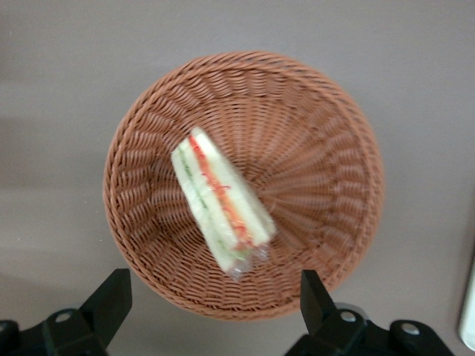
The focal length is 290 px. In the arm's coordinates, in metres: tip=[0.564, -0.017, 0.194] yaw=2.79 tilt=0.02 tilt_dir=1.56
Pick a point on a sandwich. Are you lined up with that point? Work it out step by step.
Sandwich: at (221, 200)
Spot straight below the gripper: (223, 226)
Error right in the picture ~ -0.002 m
Error up in the picture ~ 0.018 m
Picture right, in the arm's axes = (cos(yaw), sin(yaw)) = (cos(2.79), sin(2.79)) = (-0.939, 0.344)
Picture up, in the arm's axes = (-sin(yaw), cos(yaw)) = (-0.344, -0.939)
Move = error right * picture right + error up * picture up = -0.002 * (-0.939, 0.344) + 0.018 * (-0.344, -0.939) = (-0.004, -0.018) m
New position = tip + move = (0.564, -0.017) + (-0.004, -0.018) = (0.560, -0.035) m
Length of the move = sqrt((-0.004)**2 + (-0.018)**2) = 0.018 m
Lined up (within 0.02 m)? 0.018 < 0.02, so yes
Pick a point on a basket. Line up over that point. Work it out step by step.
Basket: at (319, 149)
Spot straight below the gripper: (223, 226)
Error right in the picture ~ 0.108 m
Error up in the picture ~ 0.056 m
Picture right, in the arm's axes = (cos(yaw), sin(yaw)) = (cos(2.79), sin(2.79)) = (-0.939, 0.344)
Picture up, in the arm's axes = (-sin(yaw), cos(yaw)) = (-0.344, -0.939)
Move = error right * picture right + error up * picture up = 0.108 * (-0.939, 0.344) + 0.056 * (-0.344, -0.939) = (-0.121, -0.015) m
New position = tip + move = (0.564, -0.017) + (-0.121, -0.015) = (0.443, -0.032) m
Length of the move = sqrt((-0.121)**2 + (-0.015)**2) = 0.122 m
Lined up before the move (within 0.02 m)? 0.122 >= 0.02, so no
